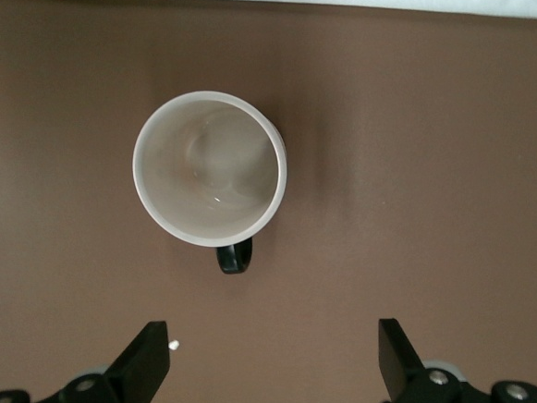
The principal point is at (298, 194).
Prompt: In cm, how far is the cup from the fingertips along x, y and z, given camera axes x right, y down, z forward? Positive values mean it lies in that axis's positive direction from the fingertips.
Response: (-6.4, -8.4, 14.0)

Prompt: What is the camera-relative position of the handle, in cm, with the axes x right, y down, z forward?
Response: (-4.5, 4.3, 24.7)

